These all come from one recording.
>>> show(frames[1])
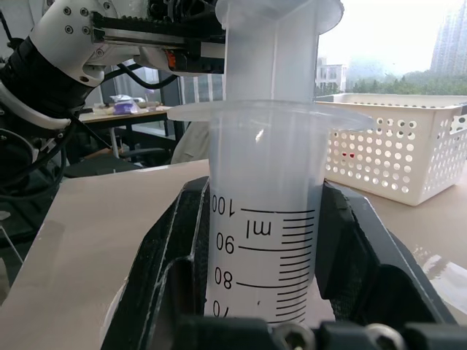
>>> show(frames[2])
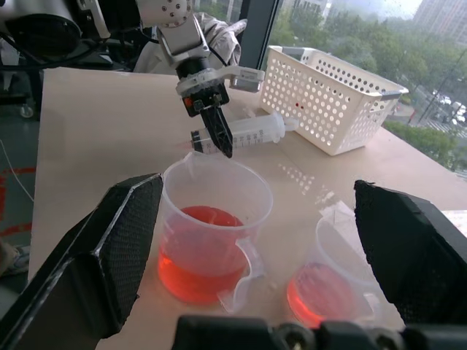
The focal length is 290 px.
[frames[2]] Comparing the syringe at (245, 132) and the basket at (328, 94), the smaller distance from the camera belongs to the syringe.
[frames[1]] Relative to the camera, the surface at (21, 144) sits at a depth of 24.8 cm.
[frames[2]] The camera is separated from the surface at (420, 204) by 7.6 cm.
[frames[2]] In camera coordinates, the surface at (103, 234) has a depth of 6.2 cm.
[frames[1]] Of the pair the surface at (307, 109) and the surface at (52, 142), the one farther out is the surface at (52, 142).
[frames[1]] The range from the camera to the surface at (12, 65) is 22.3 cm.
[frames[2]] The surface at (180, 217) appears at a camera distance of 20.3 cm.
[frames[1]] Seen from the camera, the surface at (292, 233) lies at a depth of 7.8 cm.
